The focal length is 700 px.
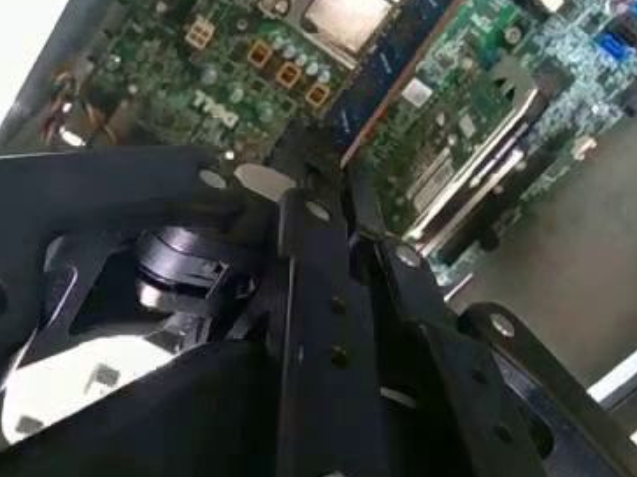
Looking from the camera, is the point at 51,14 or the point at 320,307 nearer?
the point at 320,307

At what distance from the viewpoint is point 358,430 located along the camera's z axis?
7.5 centimetres

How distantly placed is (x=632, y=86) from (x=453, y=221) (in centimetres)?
11.8

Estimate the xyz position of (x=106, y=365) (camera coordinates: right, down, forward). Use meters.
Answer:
(-0.142, 0.085, 0.465)

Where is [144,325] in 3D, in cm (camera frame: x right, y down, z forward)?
(-2.5, 1.3, 10.2)

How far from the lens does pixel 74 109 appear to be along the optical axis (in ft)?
1.069

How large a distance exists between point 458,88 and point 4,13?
225mm

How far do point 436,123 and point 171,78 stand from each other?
13.9 cm

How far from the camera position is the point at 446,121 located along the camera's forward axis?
34.4 centimetres

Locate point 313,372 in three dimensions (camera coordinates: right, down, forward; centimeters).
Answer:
(-0.1, 1.5, 7.9)

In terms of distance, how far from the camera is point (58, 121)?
0.314m

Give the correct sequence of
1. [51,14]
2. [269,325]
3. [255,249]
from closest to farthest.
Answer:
[269,325] < [255,249] < [51,14]

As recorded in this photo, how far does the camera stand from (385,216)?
0.351 metres

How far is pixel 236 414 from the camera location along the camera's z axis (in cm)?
7.9

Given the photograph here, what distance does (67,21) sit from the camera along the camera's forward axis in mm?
225

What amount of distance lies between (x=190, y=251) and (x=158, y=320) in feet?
0.038

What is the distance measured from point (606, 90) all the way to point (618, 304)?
0.120 metres

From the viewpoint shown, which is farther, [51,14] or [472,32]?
[472,32]

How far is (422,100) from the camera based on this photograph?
14.47 inches

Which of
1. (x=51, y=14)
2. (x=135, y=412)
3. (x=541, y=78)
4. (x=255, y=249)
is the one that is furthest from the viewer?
(x=541, y=78)

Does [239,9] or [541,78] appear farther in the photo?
[541,78]

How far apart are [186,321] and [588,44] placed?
12.16 inches

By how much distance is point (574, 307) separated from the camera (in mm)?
342
